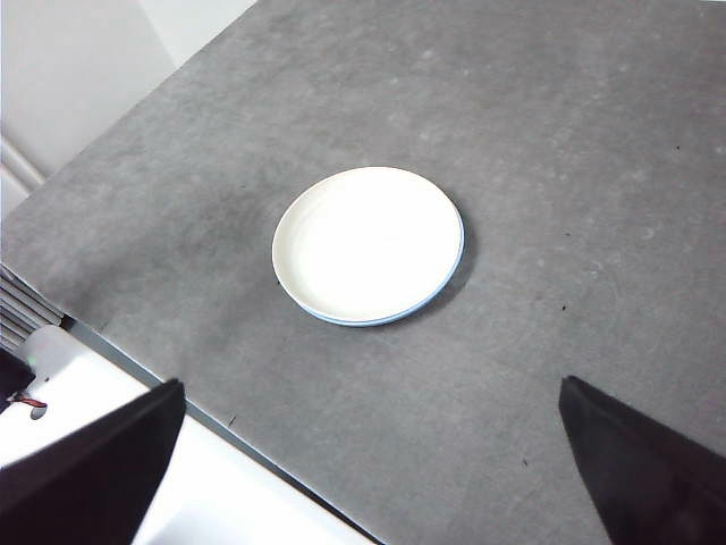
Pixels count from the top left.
In the direction the fingers point, how far is the white plate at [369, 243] ahead of the jaws? Use mm. No need to be exact. Number only.

429

How far apart sideways are the gripper tips and the white plate, and in what direction? Use mm. No need to be exact. Number only. Count right as positive.

-3

